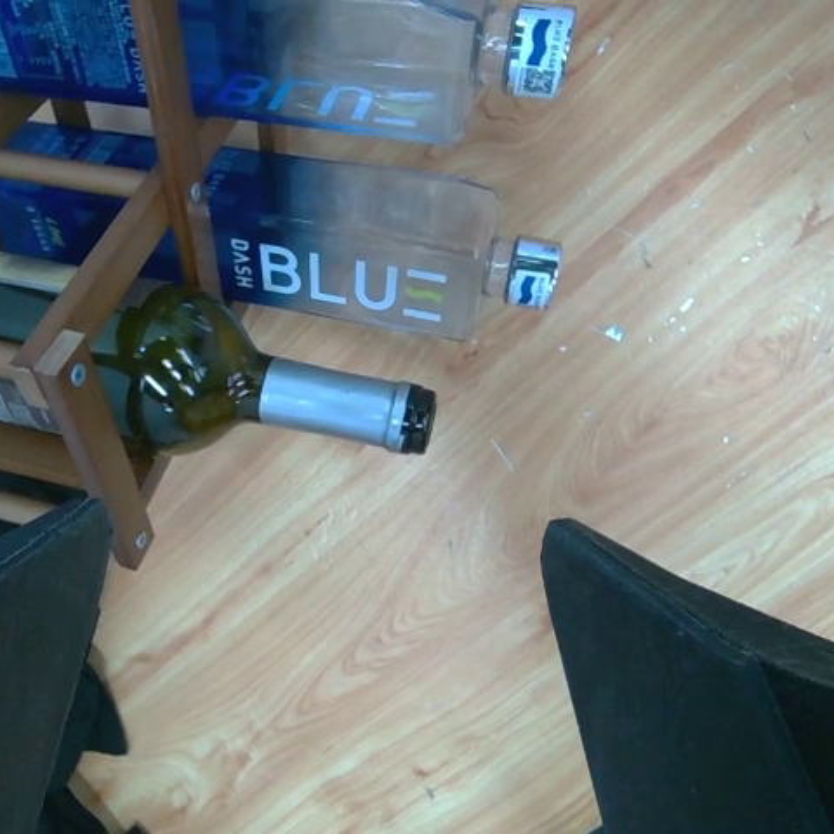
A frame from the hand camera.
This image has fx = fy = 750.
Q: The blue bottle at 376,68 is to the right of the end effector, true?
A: yes
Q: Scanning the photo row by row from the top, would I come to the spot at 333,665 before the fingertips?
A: No.
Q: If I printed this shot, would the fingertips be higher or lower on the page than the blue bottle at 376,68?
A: Lower.
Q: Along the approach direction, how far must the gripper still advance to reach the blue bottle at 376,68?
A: Roughly 0.211 m.
